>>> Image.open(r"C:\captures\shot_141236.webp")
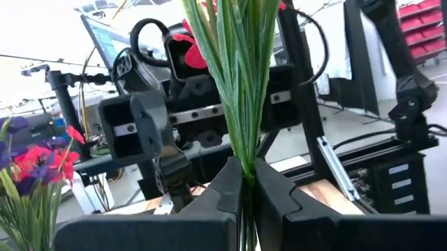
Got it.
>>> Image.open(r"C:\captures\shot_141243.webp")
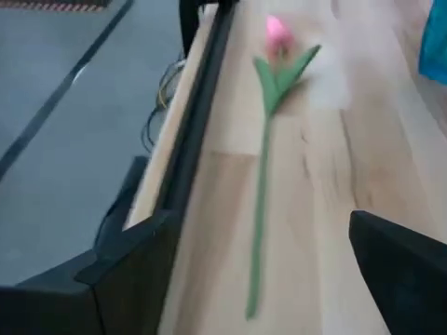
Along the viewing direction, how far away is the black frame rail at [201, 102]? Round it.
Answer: In this image, the depth of the black frame rail at [201, 102] is roughly 30 cm.
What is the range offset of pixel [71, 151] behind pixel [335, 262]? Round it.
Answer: The front-to-back separation from pixel [335, 262] back to pixel [71, 151] is 129 cm.
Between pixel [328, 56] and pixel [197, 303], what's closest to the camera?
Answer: Of pixel [328, 56] and pixel [197, 303], the camera is closer to pixel [197, 303].
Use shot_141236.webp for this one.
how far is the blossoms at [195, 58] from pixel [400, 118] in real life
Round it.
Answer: From pixel [400, 118] to the blossoms at [195, 58] it is 57 cm.
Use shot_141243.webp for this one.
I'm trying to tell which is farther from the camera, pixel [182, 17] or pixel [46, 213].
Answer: Between pixel [182, 17] and pixel [46, 213], the one lying at greater depth is pixel [46, 213].
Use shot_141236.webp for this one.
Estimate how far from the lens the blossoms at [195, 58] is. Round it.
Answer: The blossoms at [195, 58] sits 22 cm from the camera.
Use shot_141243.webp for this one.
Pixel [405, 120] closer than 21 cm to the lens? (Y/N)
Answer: N
